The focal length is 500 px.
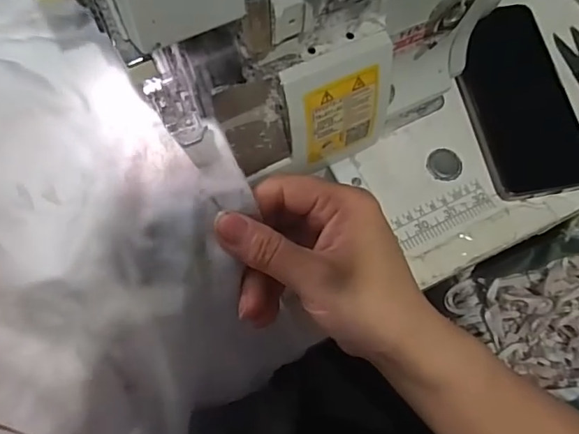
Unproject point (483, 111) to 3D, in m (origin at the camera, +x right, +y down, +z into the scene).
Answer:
(0.170, -0.092, 0.441)

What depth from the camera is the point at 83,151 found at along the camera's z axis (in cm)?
24.9

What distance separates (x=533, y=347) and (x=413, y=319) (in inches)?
22.66

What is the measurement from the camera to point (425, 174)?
1.241 feet

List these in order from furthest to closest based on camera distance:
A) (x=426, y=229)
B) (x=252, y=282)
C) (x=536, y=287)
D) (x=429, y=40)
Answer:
(x=536, y=287), (x=426, y=229), (x=429, y=40), (x=252, y=282)

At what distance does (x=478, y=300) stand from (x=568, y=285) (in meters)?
0.13

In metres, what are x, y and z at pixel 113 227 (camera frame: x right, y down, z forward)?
(-0.083, 0.005, 0.234)

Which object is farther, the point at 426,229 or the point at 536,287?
the point at 536,287

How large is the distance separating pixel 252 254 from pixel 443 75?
0.739 ft

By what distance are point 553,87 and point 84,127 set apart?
35.4 cm

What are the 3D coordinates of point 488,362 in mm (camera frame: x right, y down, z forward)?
(107, 79, 270)

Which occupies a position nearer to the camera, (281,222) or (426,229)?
(281,222)

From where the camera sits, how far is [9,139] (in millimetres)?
241

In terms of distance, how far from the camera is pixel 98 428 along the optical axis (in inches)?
11.09

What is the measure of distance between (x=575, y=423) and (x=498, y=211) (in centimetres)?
14.9

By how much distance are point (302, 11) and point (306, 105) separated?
6.1cm

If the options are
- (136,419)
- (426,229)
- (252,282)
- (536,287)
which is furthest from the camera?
(536,287)

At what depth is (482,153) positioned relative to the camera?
1.259 feet

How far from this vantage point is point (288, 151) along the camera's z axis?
0.31 m

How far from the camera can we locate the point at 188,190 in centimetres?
24.7

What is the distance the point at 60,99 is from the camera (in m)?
0.25

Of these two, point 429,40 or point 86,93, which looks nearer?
point 86,93

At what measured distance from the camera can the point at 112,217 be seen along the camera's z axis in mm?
234
